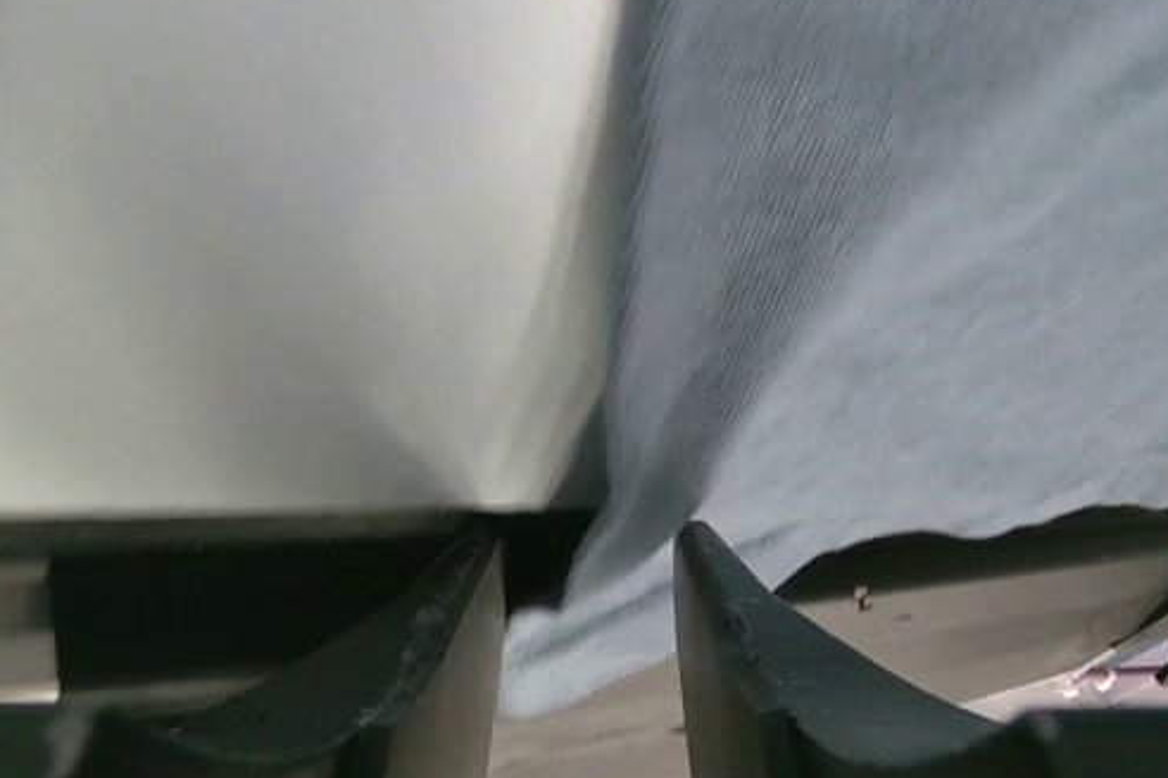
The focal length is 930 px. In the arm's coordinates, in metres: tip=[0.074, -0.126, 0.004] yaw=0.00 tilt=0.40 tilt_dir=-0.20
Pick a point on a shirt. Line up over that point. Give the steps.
Shirt: pixel (969, 212)
Spot straight below the gripper: (580, 527)
Gap right in the picture: about 0.050 m
Gap up in the picture: about 0.054 m
Picture right, in the arm's axes = (cos(yaw), sin(yaw)) = (cos(0.00), sin(0.00)) = (1.000, 0.000)
Picture up, in the arm's axes = (-sin(yaw), cos(yaw)) = (0.000, 1.000)
Move = gap right * picture right + gap up * picture up = 0.050 * (1.000, 0.000) + 0.054 * (0.000, 1.000) = (0.050, 0.054) m
New position = tip + move = (0.074, -0.126) + (0.050, 0.054) = (0.124, -0.072) m
Distance to move = sqrt(0.050^2 + 0.054^2) = 0.074 m
Lined up to begin with (within 0.02 m)? 0.074 >= 0.02, so no
